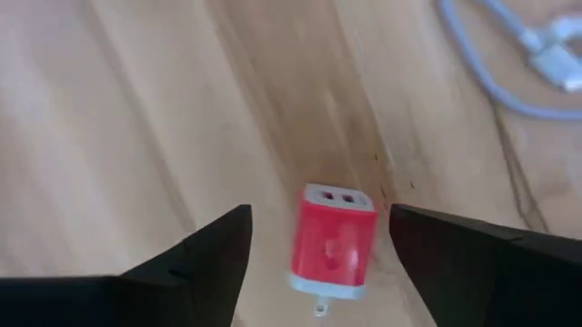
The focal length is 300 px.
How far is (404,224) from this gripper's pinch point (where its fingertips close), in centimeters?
3.0

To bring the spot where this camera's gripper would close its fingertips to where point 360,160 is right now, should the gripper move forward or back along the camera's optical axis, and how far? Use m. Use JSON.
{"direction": "forward", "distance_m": 0.035}

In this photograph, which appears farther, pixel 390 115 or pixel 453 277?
pixel 390 115

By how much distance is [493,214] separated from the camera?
14.3 centimetres

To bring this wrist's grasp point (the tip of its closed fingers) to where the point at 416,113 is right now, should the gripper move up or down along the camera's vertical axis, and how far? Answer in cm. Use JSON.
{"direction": "up", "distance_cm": 4.2}

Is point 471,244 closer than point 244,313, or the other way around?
point 471,244

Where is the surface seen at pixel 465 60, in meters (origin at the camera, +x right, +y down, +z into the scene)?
(0.078, -0.047, 0.131)

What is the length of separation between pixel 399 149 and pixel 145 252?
146 mm

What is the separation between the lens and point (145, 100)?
5.79 inches

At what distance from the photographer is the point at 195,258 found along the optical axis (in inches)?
2.52

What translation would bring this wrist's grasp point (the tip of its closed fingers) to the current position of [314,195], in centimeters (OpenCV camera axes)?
(-0.1, -0.6, 1.4)

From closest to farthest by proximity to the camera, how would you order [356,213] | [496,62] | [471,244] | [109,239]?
[471,244] → [356,213] → [496,62] → [109,239]

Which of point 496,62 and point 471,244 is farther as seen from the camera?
point 496,62

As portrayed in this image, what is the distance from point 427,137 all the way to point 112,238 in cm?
17.5

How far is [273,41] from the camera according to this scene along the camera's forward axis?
0.449ft

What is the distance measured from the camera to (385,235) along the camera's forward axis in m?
0.149

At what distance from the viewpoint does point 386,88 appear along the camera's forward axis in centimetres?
13.7

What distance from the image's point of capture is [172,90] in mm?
145

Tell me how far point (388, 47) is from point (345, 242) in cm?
8.9

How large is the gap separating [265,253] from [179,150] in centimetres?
7.0

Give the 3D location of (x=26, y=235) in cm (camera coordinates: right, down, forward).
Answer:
(-15.1, 4.1, 16.7)

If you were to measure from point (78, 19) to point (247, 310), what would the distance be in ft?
0.568

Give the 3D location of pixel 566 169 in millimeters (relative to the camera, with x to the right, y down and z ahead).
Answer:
(129, 2, 137)

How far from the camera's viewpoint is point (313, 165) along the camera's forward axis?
0.146 metres

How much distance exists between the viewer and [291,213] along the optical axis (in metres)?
0.151

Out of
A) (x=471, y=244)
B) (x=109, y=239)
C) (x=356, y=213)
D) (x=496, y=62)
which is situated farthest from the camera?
(x=109, y=239)

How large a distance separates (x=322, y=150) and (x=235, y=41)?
6.6 cm
